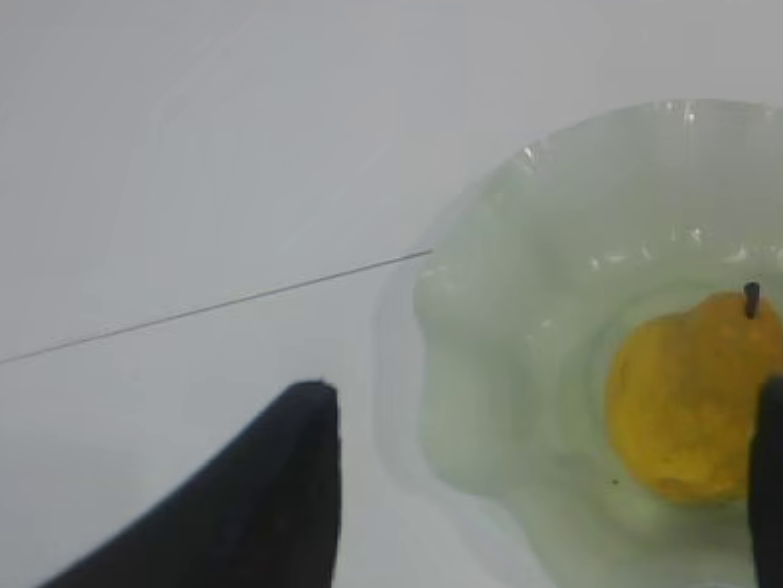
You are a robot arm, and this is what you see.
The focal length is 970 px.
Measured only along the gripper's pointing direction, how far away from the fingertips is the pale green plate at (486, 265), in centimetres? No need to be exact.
Approx. 27 centimetres.

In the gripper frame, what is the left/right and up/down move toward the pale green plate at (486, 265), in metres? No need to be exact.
It's 0.02 metres left and 0.10 metres down in the gripper's frame.

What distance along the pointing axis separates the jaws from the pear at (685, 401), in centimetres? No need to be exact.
18 centimetres from the fingertips.

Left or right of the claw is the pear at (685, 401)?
Looks like right.

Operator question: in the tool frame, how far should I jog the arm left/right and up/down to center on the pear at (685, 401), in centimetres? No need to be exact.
In the gripper frame, pointing the fingers straight at the pear at (685, 401) calls for a shift of 5 centimetres right and 11 centimetres down.

